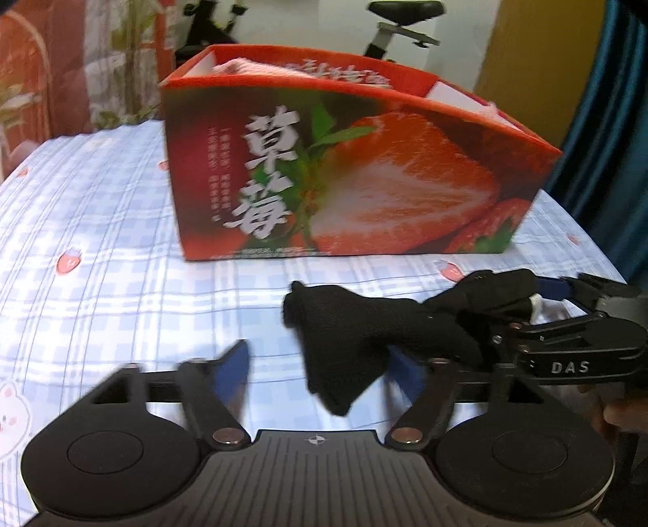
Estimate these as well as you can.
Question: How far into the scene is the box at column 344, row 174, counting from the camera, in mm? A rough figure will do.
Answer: The depth is 178mm.

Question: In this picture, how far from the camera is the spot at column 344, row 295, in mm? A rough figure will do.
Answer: Its depth is about 158mm.

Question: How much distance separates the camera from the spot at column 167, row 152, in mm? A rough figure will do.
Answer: 144mm, roughly.

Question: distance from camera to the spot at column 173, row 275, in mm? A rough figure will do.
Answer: 195mm from the camera.

